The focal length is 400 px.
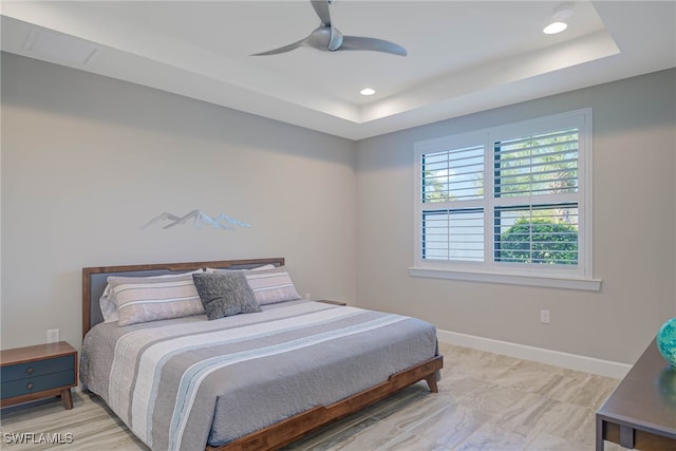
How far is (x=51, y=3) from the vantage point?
258cm

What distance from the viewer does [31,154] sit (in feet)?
9.82

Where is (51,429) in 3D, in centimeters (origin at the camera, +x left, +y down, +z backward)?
(182, 130, -254)

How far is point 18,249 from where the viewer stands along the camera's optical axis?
293cm

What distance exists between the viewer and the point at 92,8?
2713 mm

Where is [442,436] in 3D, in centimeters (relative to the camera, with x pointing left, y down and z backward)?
(-64, 131, -248)

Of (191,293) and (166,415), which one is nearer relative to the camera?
(166,415)

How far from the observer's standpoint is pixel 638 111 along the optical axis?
3342mm

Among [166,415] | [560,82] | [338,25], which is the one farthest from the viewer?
[560,82]

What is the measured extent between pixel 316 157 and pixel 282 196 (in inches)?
29.3

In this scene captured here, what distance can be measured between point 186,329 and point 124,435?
2.34 ft

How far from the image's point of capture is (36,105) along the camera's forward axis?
3018 millimetres

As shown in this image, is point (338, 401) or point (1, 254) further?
point (1, 254)

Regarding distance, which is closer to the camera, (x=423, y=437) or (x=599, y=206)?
(x=423, y=437)

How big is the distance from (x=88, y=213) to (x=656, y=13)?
4185mm

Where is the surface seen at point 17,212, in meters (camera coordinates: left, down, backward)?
(2.35, -0.09, -2.93)

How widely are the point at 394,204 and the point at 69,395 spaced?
3761 mm

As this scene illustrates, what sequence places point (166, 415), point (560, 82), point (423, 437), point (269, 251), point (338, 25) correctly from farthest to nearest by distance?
point (269, 251)
point (560, 82)
point (338, 25)
point (423, 437)
point (166, 415)

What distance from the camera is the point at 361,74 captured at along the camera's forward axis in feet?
12.6

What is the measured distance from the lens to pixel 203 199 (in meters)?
3.96

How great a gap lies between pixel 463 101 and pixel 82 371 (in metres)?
4.08

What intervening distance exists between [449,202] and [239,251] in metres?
2.41

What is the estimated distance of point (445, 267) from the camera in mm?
4625
